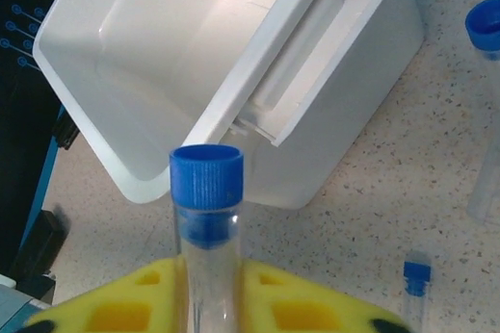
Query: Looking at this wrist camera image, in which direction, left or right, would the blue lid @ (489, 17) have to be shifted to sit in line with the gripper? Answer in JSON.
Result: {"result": "left"}
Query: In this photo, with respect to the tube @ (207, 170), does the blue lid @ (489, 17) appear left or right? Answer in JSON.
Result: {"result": "right"}
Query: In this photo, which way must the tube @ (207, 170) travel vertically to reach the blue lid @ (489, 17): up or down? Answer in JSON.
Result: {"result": "up"}
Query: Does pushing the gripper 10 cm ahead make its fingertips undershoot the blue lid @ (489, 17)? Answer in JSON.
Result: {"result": false}
